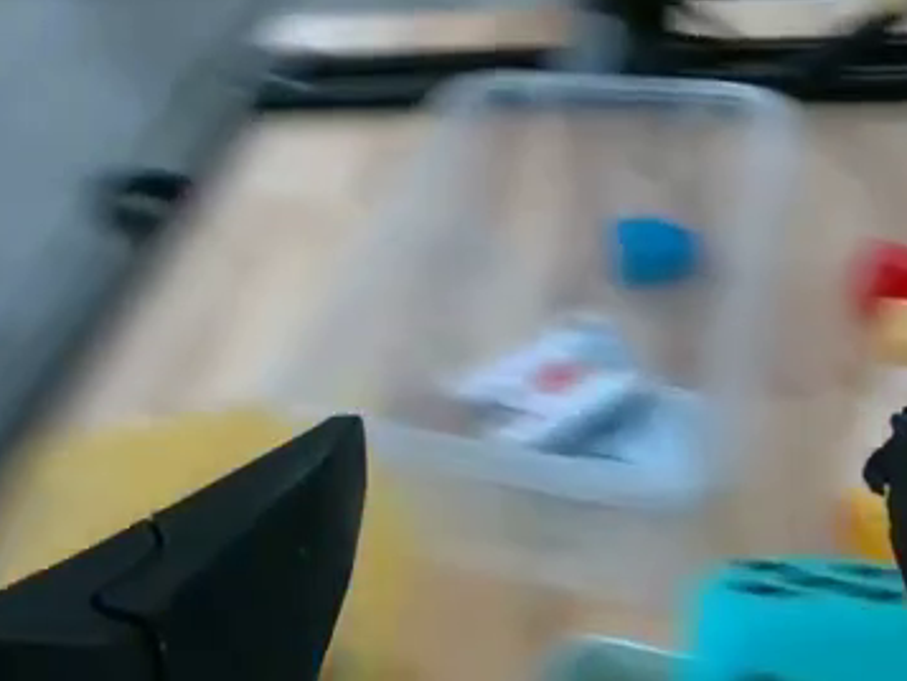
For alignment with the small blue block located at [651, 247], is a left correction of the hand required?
no
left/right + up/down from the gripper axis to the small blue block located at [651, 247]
0.059m right, 0.094m down.
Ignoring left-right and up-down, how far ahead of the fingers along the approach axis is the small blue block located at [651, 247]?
About 0.418m.
